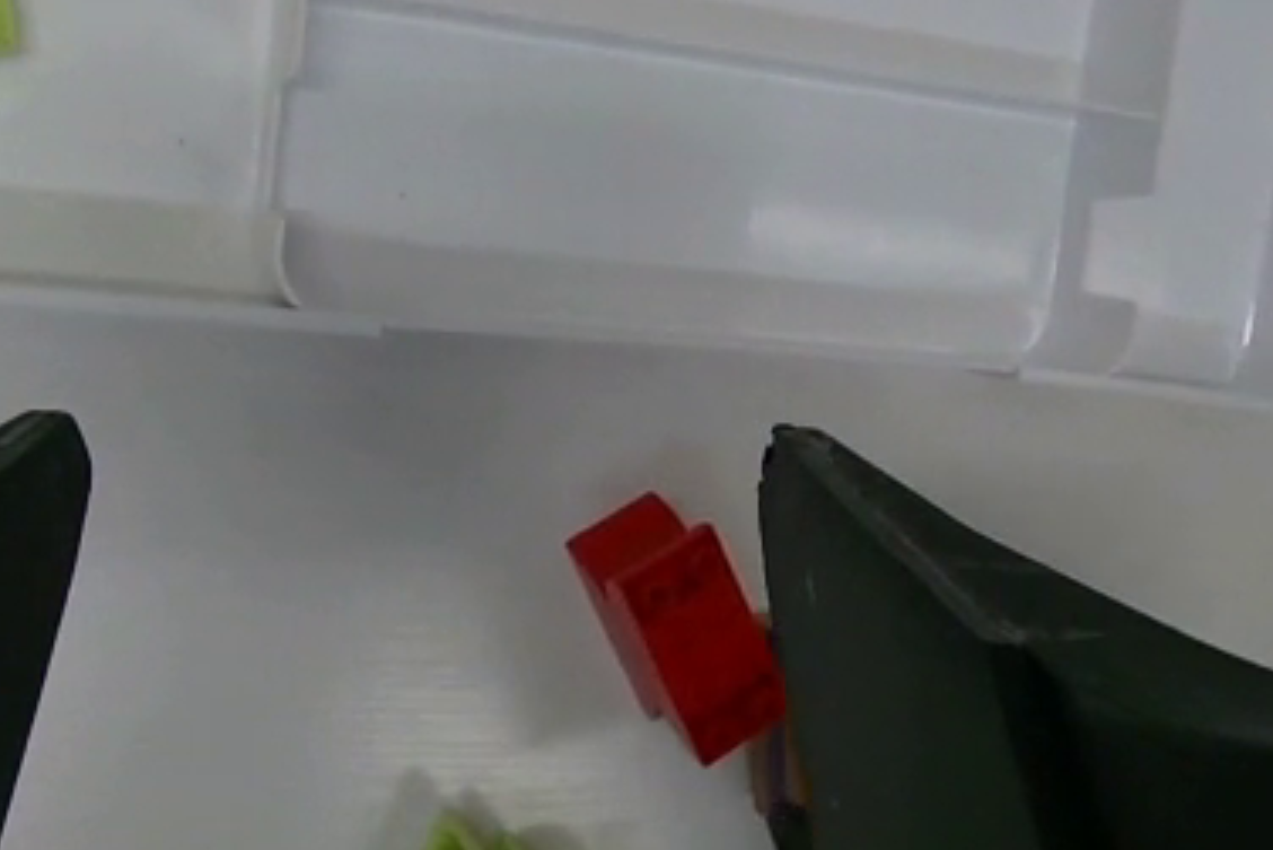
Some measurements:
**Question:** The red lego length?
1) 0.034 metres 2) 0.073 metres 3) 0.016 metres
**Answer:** 2

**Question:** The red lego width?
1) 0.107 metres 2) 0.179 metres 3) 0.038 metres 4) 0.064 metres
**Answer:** 3

